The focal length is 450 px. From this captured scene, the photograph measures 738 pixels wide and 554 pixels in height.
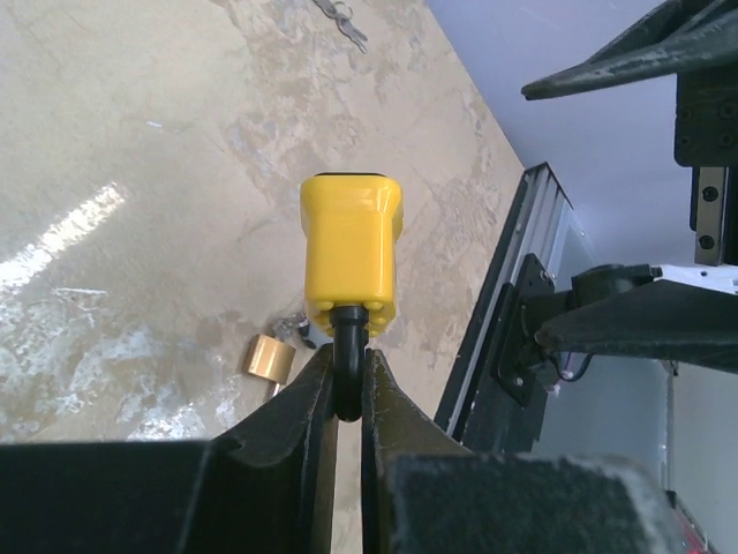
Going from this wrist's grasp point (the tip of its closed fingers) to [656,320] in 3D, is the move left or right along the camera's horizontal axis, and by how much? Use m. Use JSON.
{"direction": "right", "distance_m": 0.107}

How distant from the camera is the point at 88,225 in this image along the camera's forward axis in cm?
24.3

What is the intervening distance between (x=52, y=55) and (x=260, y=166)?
0.13m

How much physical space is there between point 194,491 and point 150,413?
0.23 meters

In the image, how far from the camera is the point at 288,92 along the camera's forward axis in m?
0.37

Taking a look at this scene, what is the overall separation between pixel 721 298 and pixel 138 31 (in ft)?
1.14

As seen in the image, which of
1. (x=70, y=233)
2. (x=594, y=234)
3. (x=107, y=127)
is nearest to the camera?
(x=70, y=233)

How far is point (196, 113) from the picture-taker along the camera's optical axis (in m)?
0.30

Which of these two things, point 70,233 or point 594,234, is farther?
point 594,234

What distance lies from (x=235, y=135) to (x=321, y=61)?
0.13 m

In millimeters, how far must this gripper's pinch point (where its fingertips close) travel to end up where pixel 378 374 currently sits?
37

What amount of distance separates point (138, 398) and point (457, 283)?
0.33 m

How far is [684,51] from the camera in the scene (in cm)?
12.0

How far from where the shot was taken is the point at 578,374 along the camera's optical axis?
54.8 centimetres

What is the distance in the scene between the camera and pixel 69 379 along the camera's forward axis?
0.22 meters

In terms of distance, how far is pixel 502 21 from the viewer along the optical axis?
57.3 centimetres

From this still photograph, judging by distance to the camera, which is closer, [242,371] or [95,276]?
[95,276]

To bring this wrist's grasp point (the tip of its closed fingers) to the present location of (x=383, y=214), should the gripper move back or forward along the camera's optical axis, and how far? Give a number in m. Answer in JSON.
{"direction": "back", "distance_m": 0.029}

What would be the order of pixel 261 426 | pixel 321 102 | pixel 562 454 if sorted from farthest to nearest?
pixel 562 454 → pixel 321 102 → pixel 261 426

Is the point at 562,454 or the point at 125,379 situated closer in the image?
the point at 125,379

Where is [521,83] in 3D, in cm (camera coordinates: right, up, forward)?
(20.2, 27.3, 62.0)

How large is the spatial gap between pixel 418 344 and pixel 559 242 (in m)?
0.38

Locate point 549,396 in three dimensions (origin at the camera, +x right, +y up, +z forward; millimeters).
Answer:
(213, -143, 552)

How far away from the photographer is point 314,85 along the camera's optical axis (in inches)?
15.32

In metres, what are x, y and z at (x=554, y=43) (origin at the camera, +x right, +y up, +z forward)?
(0.227, 0.303, 0.568)

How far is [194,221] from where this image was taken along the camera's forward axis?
0.941ft

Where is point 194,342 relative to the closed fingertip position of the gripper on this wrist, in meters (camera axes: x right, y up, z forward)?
(-0.102, -0.013, 0.123)
